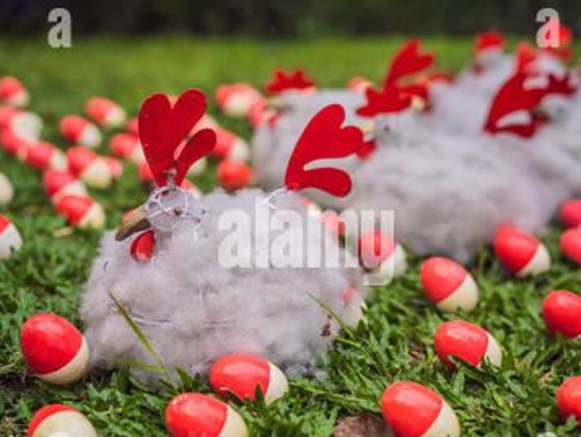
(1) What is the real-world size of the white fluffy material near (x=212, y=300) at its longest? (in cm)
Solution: 20.8 centimeters
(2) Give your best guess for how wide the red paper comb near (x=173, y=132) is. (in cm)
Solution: 5.8 centimeters
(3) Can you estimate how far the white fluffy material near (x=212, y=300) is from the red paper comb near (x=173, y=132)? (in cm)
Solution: 12.8 centimeters
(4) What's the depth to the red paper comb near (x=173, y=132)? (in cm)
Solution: 64.0 centimeters
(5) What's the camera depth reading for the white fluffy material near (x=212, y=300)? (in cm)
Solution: 63.3 centimeters
